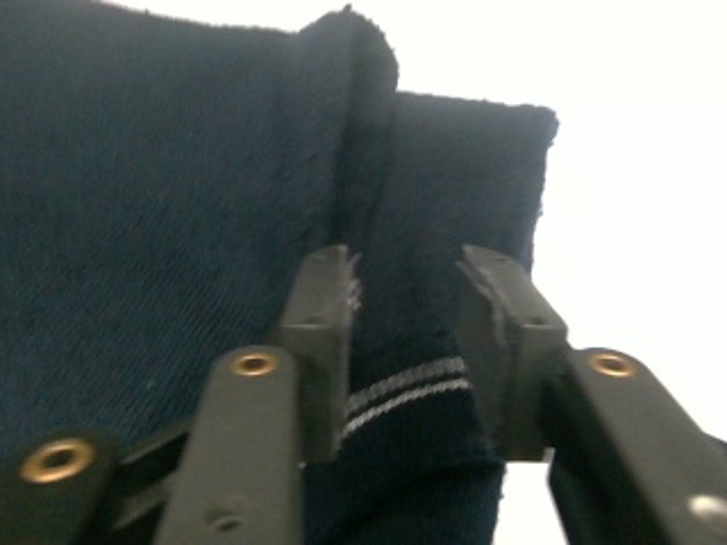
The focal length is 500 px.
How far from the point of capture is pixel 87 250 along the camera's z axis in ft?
0.431

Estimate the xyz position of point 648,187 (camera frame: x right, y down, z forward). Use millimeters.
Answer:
(108, -32, 185)

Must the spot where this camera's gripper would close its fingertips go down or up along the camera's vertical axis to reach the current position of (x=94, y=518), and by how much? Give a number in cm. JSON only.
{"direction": "down", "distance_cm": 2.0}

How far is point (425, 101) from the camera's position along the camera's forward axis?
0.163 metres

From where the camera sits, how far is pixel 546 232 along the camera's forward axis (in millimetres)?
171

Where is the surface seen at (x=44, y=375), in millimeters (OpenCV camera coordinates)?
(-73, 24, 113)

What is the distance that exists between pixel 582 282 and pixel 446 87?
0.096 metres

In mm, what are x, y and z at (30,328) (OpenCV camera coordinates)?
(-81, 14, 119)

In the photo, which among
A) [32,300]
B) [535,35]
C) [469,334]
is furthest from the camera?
[535,35]

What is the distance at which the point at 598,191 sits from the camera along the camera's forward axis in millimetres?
182

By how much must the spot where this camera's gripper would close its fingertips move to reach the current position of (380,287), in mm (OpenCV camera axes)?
(-5, -3, 7)

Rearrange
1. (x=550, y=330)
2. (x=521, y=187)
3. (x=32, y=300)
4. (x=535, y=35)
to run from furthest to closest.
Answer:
1. (x=535, y=35)
2. (x=521, y=187)
3. (x=32, y=300)
4. (x=550, y=330)

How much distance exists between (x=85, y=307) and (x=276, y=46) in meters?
0.105

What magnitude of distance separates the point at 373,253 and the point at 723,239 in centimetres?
13.7

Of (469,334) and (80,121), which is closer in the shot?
(469,334)

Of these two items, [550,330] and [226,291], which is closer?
[550,330]

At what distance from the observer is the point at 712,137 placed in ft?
0.658

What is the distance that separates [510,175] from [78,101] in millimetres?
138

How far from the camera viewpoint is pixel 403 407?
101mm

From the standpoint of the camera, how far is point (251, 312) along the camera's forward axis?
0.396 feet

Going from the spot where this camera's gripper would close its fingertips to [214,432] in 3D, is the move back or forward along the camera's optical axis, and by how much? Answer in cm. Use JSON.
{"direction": "back", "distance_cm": 5.5}

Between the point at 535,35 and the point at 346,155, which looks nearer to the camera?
the point at 346,155

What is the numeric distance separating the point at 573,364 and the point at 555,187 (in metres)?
0.128

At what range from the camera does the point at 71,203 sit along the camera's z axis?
13.8 centimetres

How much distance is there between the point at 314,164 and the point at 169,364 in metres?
0.063

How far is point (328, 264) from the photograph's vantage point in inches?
3.88

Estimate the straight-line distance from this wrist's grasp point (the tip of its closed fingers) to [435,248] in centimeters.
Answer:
2.1
